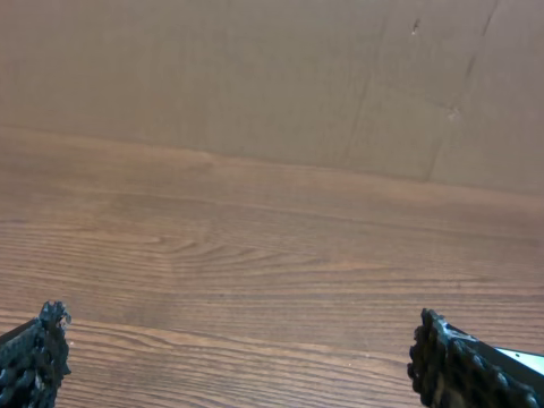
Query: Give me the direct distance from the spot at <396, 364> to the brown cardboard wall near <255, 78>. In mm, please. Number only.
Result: 435
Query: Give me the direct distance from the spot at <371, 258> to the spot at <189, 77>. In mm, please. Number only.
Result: 378
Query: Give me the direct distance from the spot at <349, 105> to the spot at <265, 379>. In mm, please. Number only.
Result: 446
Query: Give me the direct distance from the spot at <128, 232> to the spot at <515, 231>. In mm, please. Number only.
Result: 516
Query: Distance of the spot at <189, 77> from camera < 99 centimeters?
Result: yes
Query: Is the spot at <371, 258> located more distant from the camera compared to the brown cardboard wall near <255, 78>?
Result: no
